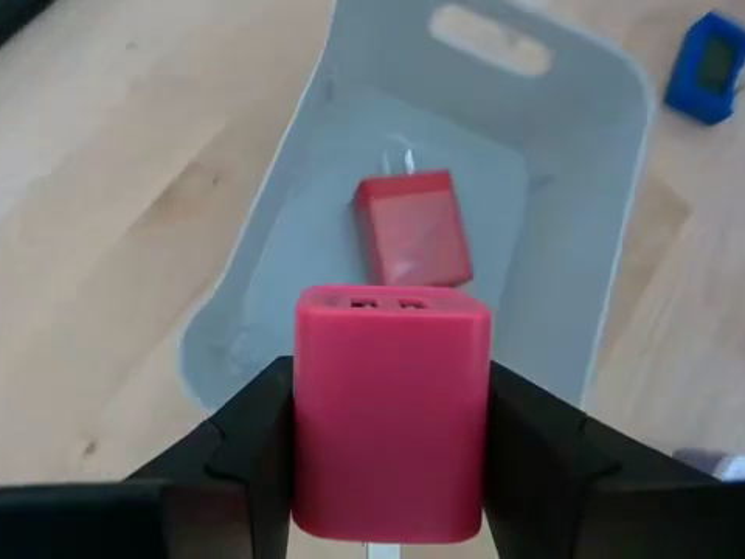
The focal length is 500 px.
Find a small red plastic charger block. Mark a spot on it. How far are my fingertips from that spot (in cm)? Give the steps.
Where the fingertips would meet: at (374, 372), depth ≈ 11.0 cm
Small red plastic charger block: at (391, 351), depth ≈ 7.8 cm
Forward = object depth - fingertip depth = 7.8 - 11.0 = -3.2 cm
Right of the fingertips ≈ 0.0 cm
Down from the fingertips ≈ -0.9 cm
Total distance = √(forward² + right² + down²) = √((-3.2)² + 0.0² + (-0.9)²) = 3.3 cm
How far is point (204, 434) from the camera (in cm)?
7.1
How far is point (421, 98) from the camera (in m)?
0.267
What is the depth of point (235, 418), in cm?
7.5
